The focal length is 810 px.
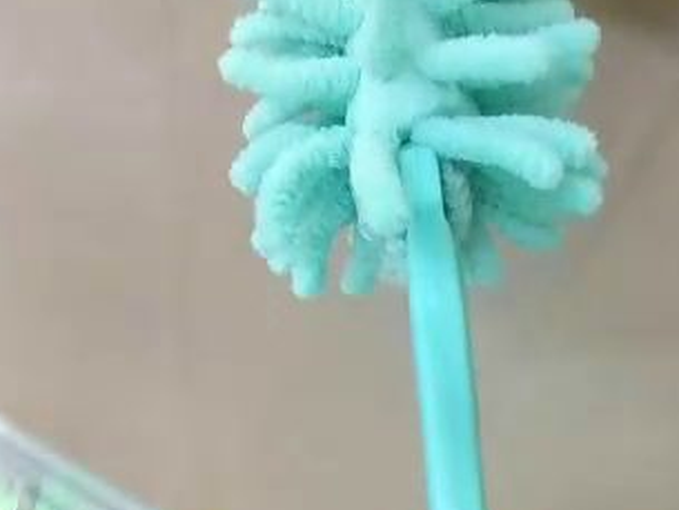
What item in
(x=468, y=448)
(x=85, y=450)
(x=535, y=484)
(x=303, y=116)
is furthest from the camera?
(x=85, y=450)

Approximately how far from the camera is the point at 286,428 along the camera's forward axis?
47.3cm

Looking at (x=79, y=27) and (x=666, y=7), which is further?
(x=79, y=27)

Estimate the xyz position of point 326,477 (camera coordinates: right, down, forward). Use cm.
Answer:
(-0.9, 12.8, 45.6)

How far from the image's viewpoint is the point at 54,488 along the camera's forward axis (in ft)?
2.25

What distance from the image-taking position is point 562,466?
41.3cm

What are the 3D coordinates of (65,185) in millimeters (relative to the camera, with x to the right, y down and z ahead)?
(-201, -54, 574)

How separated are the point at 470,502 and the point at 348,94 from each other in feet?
0.23

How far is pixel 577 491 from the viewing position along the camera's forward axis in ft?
1.33

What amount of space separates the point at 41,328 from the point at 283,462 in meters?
0.22

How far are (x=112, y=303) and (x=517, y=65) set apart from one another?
45.9 cm

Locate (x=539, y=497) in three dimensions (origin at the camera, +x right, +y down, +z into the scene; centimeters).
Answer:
(10.8, 13.1, 41.6)

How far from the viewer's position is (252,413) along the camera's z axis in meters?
0.48

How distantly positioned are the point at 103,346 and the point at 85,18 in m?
0.25

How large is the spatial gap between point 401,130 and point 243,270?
0.38 metres

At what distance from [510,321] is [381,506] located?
126mm

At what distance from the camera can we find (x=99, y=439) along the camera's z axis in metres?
0.53

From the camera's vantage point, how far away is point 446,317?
0.12m

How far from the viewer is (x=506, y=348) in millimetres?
442

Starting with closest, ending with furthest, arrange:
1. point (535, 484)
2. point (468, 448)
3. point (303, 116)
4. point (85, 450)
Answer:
1. point (468, 448)
2. point (303, 116)
3. point (535, 484)
4. point (85, 450)

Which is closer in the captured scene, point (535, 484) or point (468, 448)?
point (468, 448)

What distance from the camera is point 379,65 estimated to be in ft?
0.43

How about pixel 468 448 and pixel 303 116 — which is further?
pixel 303 116
